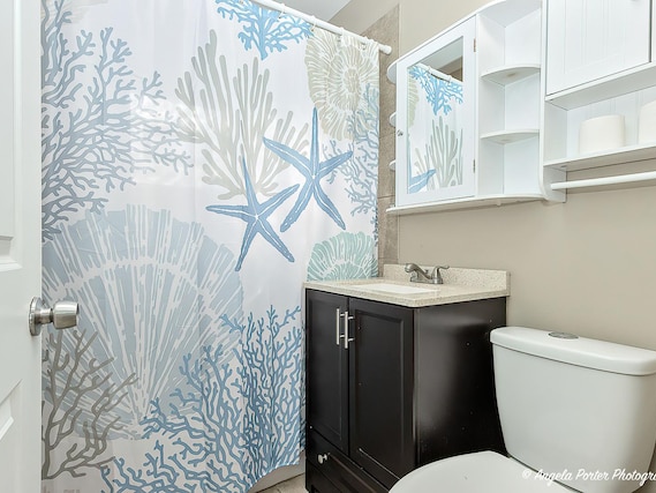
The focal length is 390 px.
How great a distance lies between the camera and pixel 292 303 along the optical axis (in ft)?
5.74

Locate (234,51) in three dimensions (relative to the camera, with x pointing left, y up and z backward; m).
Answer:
(0.38, 0.80, -1.58)

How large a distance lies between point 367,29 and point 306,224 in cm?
124

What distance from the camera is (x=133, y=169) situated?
4.52 ft

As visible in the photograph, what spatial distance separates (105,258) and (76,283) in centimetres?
12

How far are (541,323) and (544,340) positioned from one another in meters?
0.24

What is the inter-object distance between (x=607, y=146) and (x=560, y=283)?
0.46 m

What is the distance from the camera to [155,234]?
1.41 m

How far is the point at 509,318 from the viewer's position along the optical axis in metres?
1.48

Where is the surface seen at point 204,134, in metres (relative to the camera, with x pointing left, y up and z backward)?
(0.48, 0.44, -1.51)

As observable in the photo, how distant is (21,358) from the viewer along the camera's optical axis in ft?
1.87

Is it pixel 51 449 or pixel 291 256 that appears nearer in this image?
pixel 51 449

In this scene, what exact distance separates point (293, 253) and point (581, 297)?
3.60ft

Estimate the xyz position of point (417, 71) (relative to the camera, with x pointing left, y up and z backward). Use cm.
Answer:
(-40, 78, -173)

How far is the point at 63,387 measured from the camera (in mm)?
1305

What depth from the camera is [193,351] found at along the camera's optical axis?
58.8 inches

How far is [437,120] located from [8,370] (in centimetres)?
161

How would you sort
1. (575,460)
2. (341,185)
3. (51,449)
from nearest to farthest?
1. (575,460)
2. (51,449)
3. (341,185)

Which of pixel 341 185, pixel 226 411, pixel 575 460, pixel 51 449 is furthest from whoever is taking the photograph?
pixel 341 185

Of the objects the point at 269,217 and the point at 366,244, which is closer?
the point at 269,217

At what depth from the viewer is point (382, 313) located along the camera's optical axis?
1359 mm

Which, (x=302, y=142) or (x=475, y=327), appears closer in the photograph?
(x=475, y=327)

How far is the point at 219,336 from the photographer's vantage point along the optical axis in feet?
5.06
